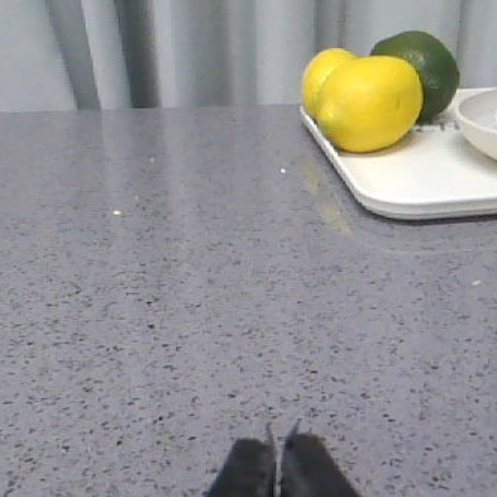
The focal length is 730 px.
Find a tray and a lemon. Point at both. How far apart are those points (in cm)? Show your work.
Tray: pixel (431, 174), depth ≈ 47.5 cm
Lemon: pixel (371, 98), depth ≈ 48.7 cm
Gap across the image ≈ 6.4 cm
Depth gap = 48.7 - 47.5 = 1.2 cm
Distance = √(gap across the image² + depth gap²) = √(6.4² + 1.2²) = 6.5 cm
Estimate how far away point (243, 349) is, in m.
0.291
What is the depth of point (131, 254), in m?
0.380
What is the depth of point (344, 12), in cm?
67.3
